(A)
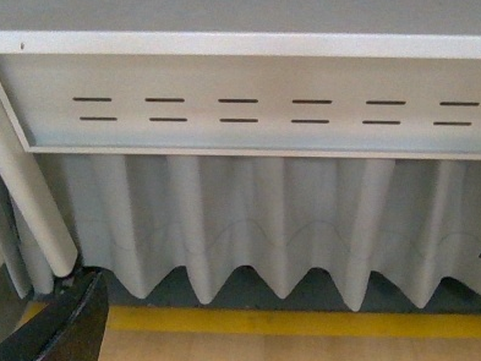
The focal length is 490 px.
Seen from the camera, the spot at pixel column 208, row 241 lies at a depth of 77 cm.
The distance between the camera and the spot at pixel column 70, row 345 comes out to 8 cm.
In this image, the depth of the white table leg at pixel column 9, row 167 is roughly 60 cm.
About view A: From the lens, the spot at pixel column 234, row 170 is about 74 cm away.
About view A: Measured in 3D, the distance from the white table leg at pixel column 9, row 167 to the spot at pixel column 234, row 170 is 31 cm.
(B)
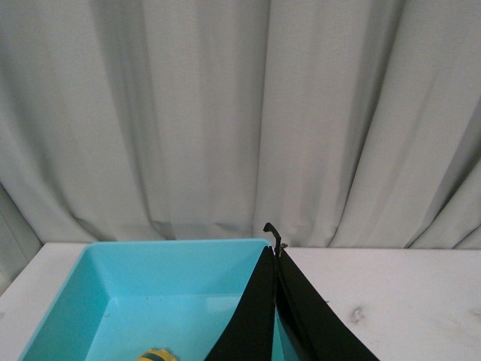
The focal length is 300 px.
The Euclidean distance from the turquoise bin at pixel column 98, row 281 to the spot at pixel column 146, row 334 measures 10 cm.
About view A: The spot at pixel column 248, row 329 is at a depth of 81 cm.
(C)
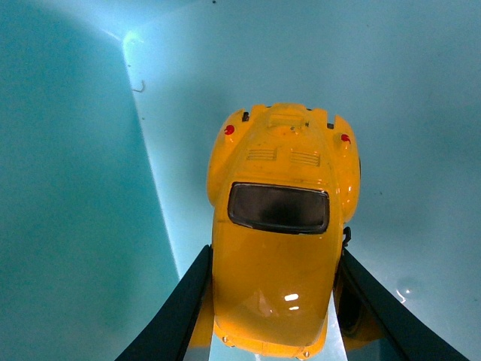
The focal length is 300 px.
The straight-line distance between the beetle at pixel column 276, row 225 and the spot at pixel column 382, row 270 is 8 cm.
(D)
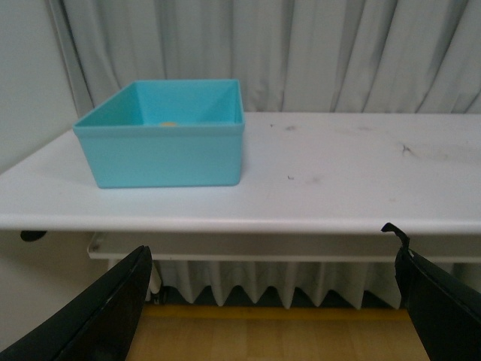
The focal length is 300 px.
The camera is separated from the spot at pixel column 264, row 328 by 94 cm.
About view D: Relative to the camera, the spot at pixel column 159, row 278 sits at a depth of 97 cm.
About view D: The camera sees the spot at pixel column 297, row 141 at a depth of 62 cm.
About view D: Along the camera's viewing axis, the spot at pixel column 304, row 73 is 69 cm out.
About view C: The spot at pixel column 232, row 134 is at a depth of 9 cm.
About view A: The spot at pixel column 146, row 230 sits 78 cm from the camera.
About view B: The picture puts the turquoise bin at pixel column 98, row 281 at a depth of 40 cm.
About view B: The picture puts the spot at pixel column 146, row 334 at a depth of 39 cm.
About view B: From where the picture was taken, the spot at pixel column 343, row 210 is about 46 cm away.
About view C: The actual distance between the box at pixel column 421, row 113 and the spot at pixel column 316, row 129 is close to 6 cm.
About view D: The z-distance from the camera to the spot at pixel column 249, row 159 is 55 cm.
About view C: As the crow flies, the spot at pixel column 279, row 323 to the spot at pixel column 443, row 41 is 12 cm.
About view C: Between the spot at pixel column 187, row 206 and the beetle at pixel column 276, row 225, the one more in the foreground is the beetle at pixel column 276, row 225.
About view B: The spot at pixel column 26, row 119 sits 37 cm from the camera.
